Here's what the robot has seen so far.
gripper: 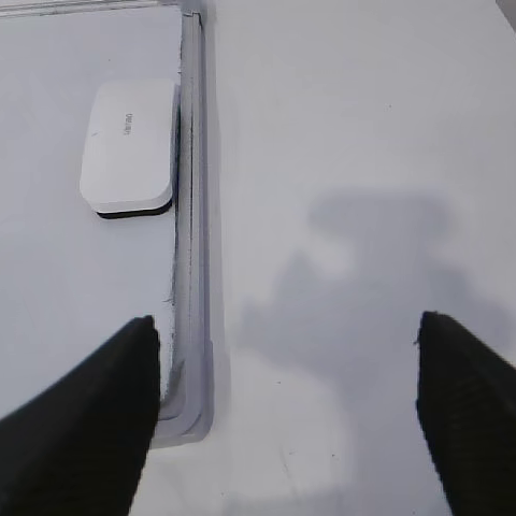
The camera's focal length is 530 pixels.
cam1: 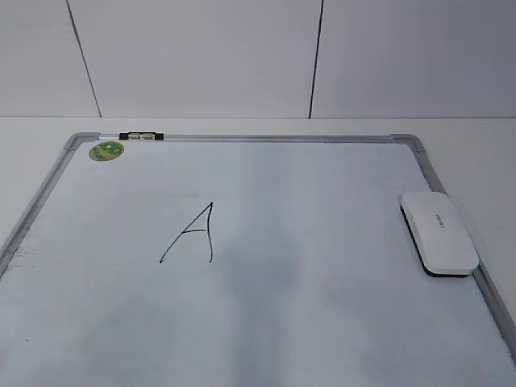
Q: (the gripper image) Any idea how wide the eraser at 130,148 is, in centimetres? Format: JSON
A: {"value_cm": 6.4}
